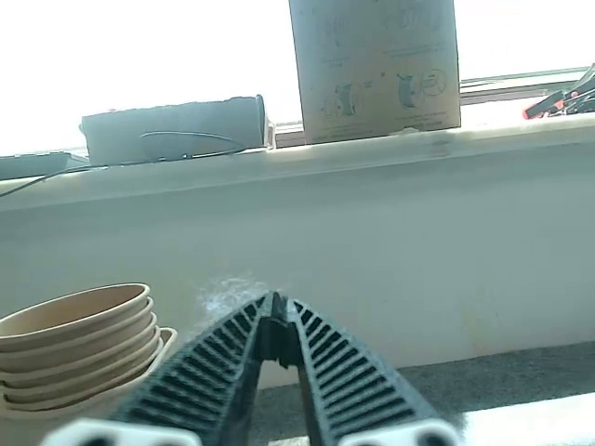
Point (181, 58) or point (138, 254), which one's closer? point (138, 254)
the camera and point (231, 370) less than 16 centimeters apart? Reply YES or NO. YES
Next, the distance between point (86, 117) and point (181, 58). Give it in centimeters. 39.9
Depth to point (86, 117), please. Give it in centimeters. 43.5
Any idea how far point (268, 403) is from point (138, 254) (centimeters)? 22.2
